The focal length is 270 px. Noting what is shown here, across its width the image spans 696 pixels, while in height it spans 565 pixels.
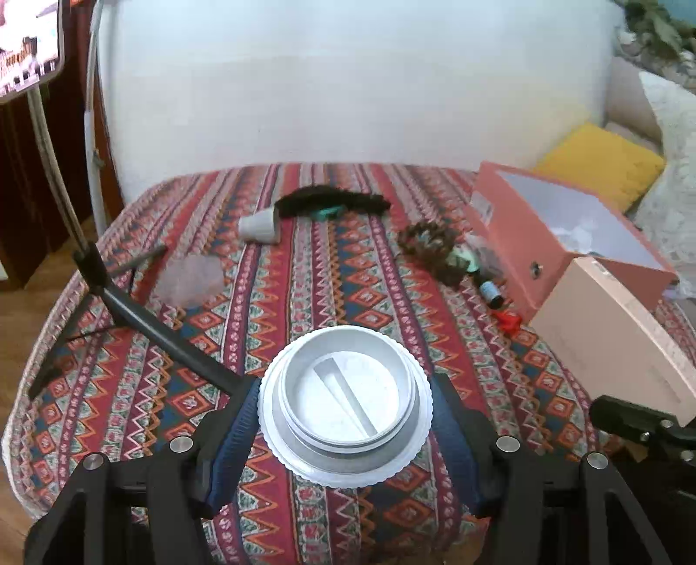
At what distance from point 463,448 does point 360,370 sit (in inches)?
1.81

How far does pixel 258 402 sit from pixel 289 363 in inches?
0.80

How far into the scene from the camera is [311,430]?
82 millimetres

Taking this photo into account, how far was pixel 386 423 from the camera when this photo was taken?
0.277 feet

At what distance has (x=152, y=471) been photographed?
4.7 centimetres

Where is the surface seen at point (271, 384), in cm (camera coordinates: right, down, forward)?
(-2.7, 3.4, 9.1)

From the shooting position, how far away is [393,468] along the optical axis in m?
0.08

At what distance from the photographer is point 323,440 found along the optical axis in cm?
7.6

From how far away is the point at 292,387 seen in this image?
89 millimetres

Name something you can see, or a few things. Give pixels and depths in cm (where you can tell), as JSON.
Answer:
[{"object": "white ribbed cup", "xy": [260, 226]}, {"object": "clear round dish", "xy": [190, 280]}, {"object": "red scrap", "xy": [509, 321]}, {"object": "patterned bed", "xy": [305, 283]}, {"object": "pink box", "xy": [522, 244]}, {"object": "round white lid", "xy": [346, 402], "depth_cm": 8.8}]

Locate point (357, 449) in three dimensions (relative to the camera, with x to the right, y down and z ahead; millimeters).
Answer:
(4, 52, 78)

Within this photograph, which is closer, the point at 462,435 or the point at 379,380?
the point at 462,435

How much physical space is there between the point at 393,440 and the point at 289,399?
39 mm

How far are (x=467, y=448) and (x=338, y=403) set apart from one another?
0.05m

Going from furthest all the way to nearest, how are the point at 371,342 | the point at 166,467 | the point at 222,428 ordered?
the point at 371,342 → the point at 222,428 → the point at 166,467

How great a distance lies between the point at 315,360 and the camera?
0.10 metres

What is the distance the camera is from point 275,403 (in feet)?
0.29
